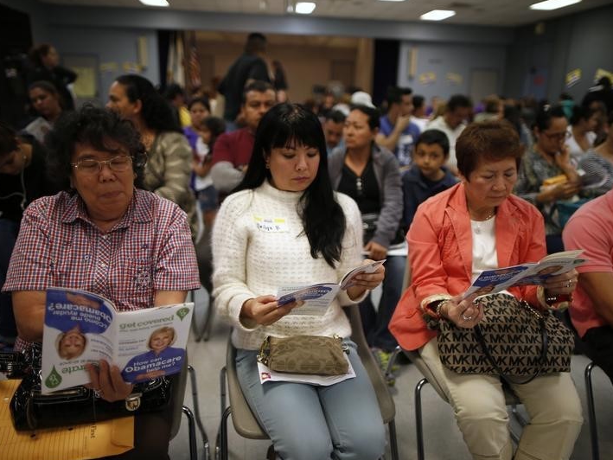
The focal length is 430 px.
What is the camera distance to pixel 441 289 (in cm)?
160

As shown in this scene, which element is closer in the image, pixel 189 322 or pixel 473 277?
pixel 189 322

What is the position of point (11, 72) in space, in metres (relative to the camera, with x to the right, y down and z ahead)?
(-3.88, -2.08, 5.67)

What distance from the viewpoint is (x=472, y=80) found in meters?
12.4

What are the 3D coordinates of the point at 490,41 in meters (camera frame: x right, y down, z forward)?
(5.07, -5.18, 11.70)

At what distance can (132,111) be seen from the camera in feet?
8.15

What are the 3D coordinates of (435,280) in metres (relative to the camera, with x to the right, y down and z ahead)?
(0.49, 0.19, 1.62)

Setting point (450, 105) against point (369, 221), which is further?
point (450, 105)

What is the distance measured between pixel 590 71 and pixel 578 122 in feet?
21.1

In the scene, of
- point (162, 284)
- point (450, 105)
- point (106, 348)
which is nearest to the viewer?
point (106, 348)

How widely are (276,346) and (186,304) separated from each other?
0.45 metres

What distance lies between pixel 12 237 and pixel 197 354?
1280 millimetres

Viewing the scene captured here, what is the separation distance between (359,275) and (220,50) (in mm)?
17626

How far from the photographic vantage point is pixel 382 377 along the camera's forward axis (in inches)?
61.1

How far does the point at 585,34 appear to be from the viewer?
8.88 metres

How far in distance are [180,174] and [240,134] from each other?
20.6 inches

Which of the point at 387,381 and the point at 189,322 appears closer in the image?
the point at 189,322

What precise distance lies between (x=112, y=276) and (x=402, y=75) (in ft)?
40.5

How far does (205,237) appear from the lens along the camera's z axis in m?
3.03

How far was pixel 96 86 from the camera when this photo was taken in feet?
34.4

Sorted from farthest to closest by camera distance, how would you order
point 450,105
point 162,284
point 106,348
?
1. point 450,105
2. point 162,284
3. point 106,348

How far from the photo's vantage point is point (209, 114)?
5555 mm

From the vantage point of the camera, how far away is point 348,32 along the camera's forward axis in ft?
35.8
